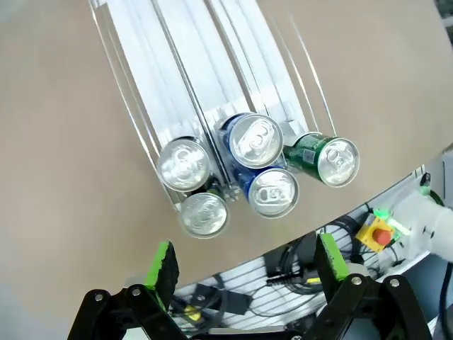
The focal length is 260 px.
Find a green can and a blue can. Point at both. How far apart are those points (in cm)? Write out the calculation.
Green can: at (329, 159), depth ≈ 24.7 cm
Blue can: at (252, 137), depth ≈ 23.6 cm
Difference in the image plane ≈ 8.3 cm
Depth difference = 24.7 − 23.6 = 1.1 cm
Distance = √(difference in the image plane² + depth difference²) = √(8.3² + 1.1²) = 8.4 cm
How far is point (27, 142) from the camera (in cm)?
33.5
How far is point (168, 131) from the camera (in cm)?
35.4
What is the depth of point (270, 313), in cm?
62.1
